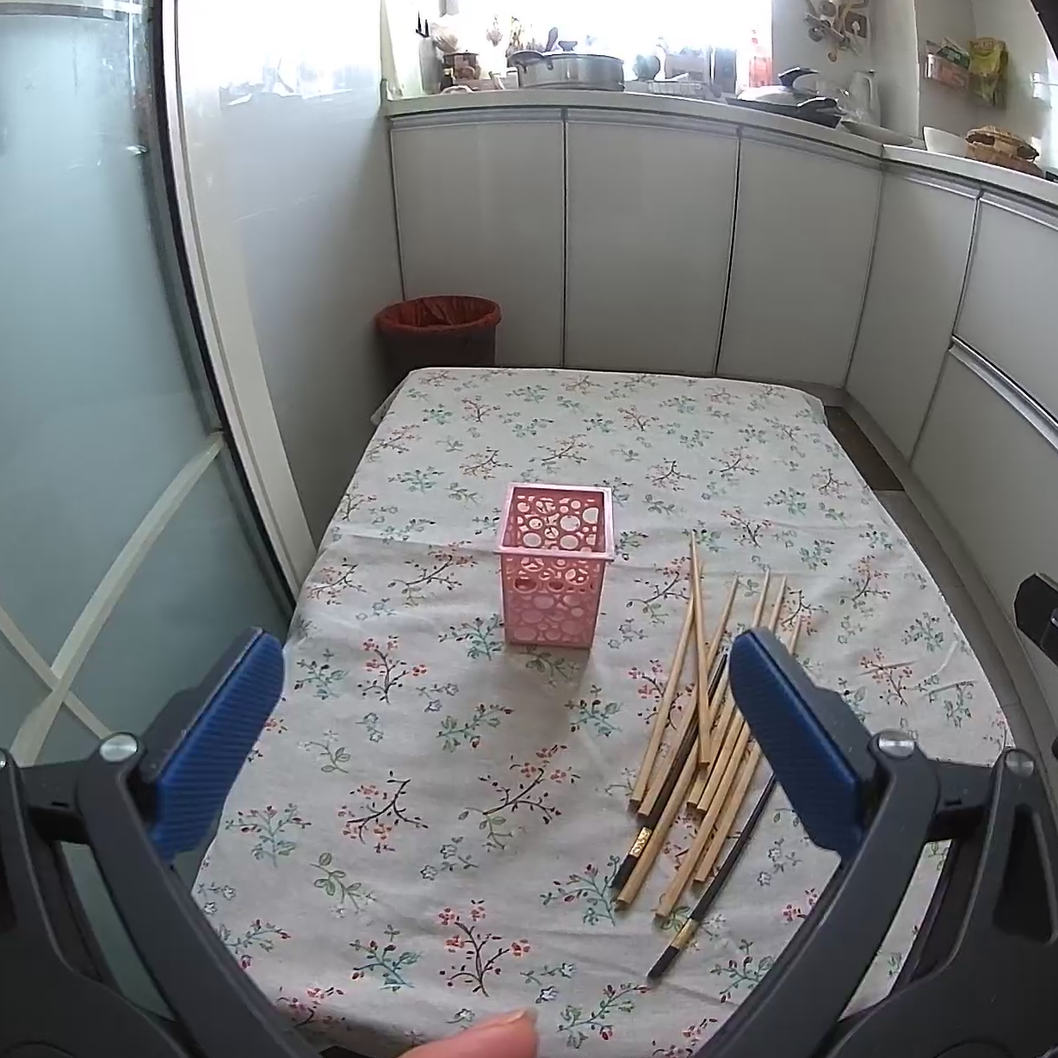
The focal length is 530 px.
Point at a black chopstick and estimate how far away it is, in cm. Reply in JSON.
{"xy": [754, 817], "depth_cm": 25.8}
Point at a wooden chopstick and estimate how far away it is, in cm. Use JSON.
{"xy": [683, 642], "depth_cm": 38.1}
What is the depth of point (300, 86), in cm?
60.6
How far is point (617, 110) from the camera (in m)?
0.926
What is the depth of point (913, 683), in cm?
31.5
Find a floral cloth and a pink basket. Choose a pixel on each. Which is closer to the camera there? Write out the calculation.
Floral cloth: pixel (424, 832), depth ≈ 26.7 cm
Pink basket: pixel (553, 529), depth ≈ 40.8 cm
Compare the depths: 26.7 < 40.8
Closer to the camera: floral cloth
